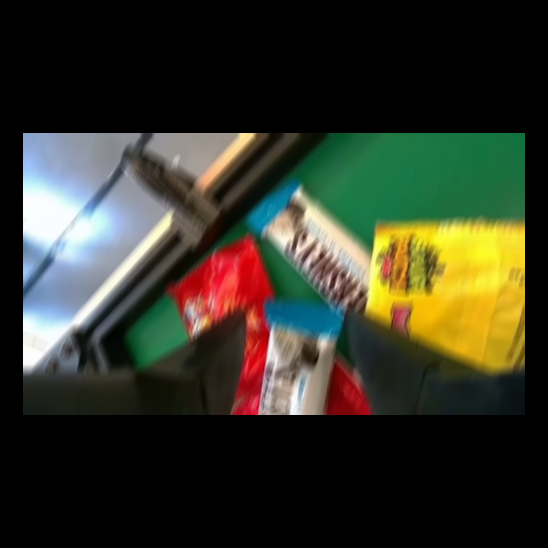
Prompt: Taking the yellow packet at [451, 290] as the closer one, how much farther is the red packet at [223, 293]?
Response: 0.038 m

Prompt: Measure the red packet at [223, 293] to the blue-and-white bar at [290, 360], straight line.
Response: 0.053 m

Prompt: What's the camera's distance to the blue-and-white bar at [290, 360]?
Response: 0.112 m

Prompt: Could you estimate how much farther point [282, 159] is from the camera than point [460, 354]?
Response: 0.035 m

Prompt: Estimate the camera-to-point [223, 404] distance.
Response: 0.074 m

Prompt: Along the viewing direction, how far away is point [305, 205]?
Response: 0.131 m

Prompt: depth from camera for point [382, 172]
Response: 0.125 m

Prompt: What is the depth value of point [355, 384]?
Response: 0.114 m

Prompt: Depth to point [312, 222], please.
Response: 0.129 m

